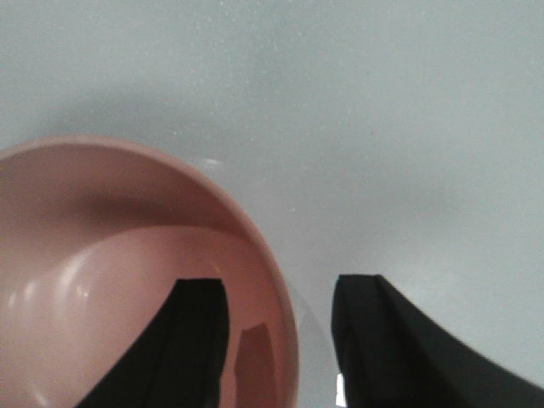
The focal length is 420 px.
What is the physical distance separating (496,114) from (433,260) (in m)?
0.063

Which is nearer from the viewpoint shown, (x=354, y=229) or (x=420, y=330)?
(x=420, y=330)

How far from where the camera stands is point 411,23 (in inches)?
6.67

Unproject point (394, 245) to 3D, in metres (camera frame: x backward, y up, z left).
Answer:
(-0.173, -0.021, -0.051)

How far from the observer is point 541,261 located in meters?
0.167

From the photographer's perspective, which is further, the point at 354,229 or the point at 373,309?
the point at 354,229

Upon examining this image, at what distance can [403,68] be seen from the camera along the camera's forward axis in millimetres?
171

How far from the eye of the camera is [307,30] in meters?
0.174

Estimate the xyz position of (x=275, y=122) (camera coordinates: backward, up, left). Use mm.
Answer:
(-175, 30, -3)

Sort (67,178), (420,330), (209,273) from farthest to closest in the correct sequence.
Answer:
(209,273) > (67,178) > (420,330)

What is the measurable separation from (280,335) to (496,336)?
9.2 centimetres

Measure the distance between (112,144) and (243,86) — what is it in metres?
0.068

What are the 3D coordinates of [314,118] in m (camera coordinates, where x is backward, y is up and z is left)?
(-0.174, 0.031, -0.018)

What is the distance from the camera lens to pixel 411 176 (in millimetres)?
171

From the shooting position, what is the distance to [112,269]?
0.567 feet

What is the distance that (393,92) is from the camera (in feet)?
0.561

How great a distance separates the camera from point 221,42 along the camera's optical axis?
0.580 feet

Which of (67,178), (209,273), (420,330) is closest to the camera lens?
(420,330)

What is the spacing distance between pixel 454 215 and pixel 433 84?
0.053 metres

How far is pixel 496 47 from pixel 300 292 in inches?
4.95

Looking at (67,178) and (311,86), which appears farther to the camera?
(311,86)

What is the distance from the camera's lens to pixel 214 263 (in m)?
0.166

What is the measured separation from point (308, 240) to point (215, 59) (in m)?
0.086
